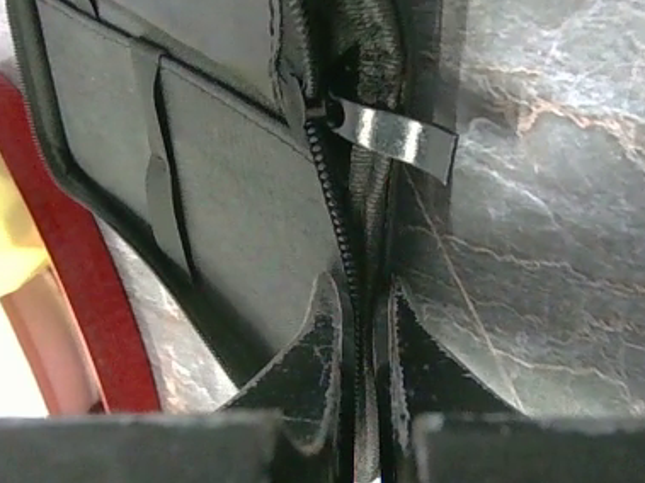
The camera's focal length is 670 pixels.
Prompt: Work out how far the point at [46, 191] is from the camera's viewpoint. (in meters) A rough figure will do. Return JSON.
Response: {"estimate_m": 0.33}

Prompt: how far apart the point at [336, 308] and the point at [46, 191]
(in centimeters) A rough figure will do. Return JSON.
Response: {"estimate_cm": 25}

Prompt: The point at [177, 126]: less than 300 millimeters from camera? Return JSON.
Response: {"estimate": true}

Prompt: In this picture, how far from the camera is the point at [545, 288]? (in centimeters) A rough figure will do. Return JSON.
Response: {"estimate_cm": 12}

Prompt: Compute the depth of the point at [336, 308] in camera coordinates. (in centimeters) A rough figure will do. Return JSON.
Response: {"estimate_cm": 12}

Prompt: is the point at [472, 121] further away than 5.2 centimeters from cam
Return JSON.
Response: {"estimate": true}

